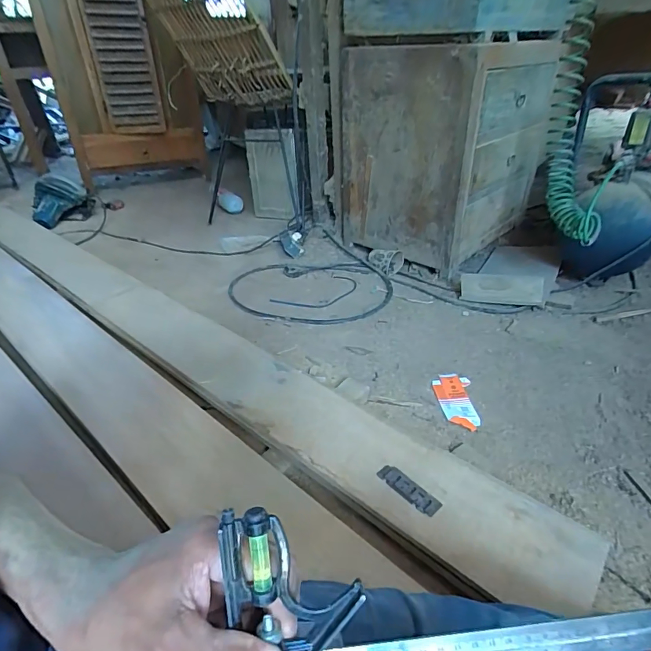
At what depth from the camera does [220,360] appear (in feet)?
2.69

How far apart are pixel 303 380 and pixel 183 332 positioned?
1.038 ft

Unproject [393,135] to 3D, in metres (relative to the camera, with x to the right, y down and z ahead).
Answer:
(0.179, -0.499, 1.091)

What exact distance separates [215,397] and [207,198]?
1.40m

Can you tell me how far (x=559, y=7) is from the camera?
1080 millimetres

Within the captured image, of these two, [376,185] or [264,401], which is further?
[376,185]

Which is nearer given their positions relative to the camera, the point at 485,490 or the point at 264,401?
the point at 485,490

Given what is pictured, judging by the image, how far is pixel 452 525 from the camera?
0.52 metres

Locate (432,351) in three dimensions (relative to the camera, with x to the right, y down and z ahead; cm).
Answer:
(23.7, 5.8, 92.0)

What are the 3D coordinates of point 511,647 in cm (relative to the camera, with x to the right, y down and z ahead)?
(10.6, 18.4, 23.8)

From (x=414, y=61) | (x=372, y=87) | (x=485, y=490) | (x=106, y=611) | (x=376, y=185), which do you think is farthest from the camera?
(x=376, y=185)

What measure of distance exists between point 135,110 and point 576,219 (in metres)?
1.73

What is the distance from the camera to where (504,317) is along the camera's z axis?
1015mm

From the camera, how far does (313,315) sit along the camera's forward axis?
1058 mm

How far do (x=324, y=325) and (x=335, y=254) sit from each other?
40.8cm

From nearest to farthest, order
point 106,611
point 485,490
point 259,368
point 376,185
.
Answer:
point 106,611 < point 485,490 < point 259,368 < point 376,185

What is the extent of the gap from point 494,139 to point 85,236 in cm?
142.2

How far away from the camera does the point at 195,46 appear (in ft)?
4.01

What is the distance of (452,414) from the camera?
0.75 m

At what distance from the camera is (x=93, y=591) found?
0.22 m

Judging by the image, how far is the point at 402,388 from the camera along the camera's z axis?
0.82 meters

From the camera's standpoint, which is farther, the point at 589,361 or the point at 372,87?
the point at 372,87

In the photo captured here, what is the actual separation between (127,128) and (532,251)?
5.617 feet
